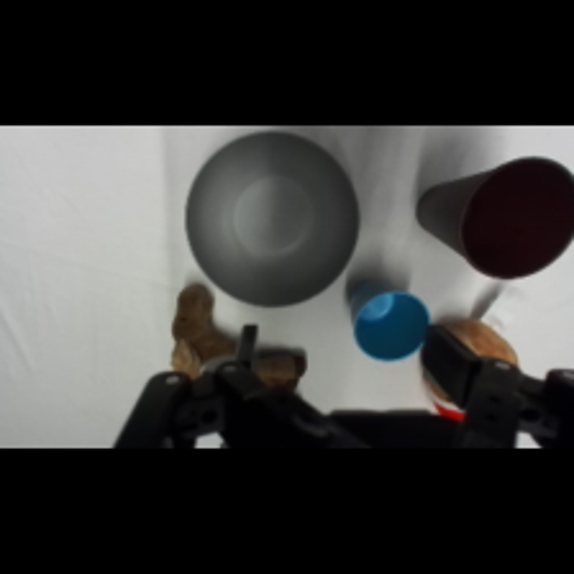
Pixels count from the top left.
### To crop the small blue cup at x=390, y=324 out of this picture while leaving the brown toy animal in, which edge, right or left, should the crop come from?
Right

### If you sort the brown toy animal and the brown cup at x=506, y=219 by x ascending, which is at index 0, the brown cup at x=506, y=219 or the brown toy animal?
The brown toy animal

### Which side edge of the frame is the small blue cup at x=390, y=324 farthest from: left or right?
Left

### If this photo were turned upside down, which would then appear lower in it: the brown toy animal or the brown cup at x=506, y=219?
The brown cup

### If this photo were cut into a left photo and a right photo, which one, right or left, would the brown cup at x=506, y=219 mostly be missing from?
Left

